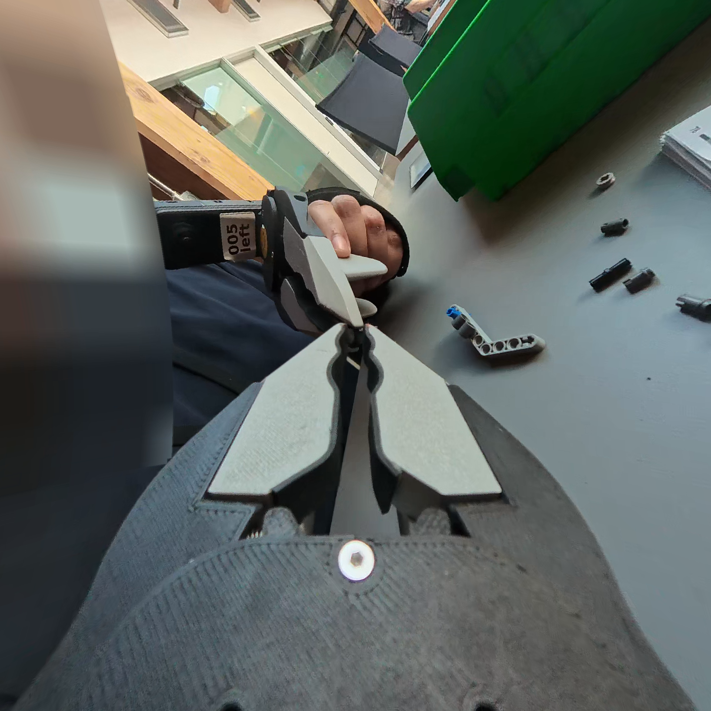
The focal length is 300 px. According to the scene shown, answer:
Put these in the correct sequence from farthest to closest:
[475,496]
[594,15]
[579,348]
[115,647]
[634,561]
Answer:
1. [594,15]
2. [579,348]
3. [634,561]
4. [475,496]
5. [115,647]

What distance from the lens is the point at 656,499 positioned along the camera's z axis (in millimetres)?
93

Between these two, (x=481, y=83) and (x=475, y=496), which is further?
(x=481, y=83)

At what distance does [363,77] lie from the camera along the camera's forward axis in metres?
1.10

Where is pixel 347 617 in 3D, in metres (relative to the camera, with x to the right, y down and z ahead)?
(-0.001, 0.038, 0.043)

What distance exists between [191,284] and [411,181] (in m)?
0.36

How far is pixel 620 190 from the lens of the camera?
0.524ft

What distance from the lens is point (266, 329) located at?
308mm

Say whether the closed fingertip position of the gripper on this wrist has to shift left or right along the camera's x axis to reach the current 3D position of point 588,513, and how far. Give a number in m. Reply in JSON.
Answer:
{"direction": "right", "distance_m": 0.082}

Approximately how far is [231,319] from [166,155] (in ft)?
2.41

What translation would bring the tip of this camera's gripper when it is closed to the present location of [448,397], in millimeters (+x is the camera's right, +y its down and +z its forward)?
(29, 27, -62)

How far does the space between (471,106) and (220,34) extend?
520.8cm

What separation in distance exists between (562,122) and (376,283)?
169 millimetres

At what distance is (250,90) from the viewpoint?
3.61m

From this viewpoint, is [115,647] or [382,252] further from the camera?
[382,252]

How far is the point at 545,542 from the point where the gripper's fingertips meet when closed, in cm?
11.4

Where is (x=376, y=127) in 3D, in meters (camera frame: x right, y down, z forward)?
(0.071, -0.776, 1.015)

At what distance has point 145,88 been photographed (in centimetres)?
76.3

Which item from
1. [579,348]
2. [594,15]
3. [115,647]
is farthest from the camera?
[594,15]

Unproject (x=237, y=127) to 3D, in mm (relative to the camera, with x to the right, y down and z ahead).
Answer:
(-1354, -2625, 3436)

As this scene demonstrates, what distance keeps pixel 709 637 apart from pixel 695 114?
0.666 ft

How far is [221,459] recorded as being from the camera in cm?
7.1

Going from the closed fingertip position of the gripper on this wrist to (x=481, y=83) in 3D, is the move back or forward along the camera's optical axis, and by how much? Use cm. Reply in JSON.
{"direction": "forward", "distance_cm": 3.8}

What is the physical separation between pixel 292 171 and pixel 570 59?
4.31 metres

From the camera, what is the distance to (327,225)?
20.2cm

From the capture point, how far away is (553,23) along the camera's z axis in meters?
0.17

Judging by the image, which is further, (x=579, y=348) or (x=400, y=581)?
(x=579, y=348)
